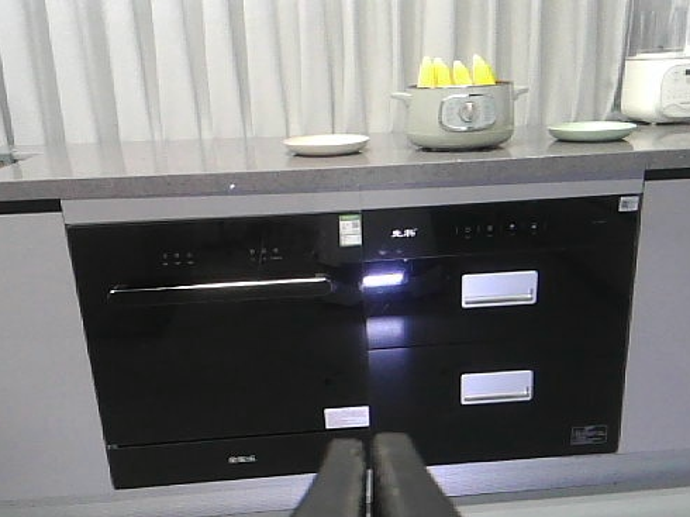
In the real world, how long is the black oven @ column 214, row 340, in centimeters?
117.6cm.
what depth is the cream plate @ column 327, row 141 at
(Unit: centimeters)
166.5cm.
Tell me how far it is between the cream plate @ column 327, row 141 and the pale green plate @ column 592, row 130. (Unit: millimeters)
606mm.
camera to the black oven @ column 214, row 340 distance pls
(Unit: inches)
59.0in.
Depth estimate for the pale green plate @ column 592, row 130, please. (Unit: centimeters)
157.5cm.
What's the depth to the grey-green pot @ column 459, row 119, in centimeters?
147.4cm.
